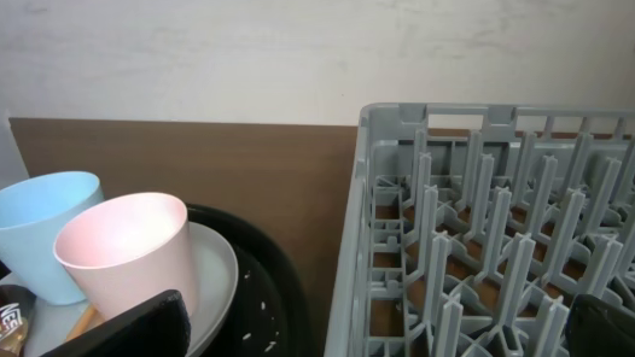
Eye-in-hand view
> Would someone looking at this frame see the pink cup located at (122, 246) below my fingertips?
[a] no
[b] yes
a
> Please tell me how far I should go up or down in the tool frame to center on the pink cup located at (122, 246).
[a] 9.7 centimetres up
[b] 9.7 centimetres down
b
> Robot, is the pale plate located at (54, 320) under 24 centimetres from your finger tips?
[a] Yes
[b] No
b
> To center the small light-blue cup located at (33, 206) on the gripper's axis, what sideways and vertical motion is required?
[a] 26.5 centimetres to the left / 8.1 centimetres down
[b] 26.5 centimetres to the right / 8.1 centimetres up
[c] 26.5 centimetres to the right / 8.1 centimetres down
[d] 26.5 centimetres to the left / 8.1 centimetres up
a
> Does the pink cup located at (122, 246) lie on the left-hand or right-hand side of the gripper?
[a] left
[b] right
a
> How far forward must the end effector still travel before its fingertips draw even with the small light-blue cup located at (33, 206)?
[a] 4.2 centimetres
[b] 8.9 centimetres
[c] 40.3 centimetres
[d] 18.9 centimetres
d
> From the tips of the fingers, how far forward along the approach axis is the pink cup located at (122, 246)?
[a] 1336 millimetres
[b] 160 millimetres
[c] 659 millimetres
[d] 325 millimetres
b
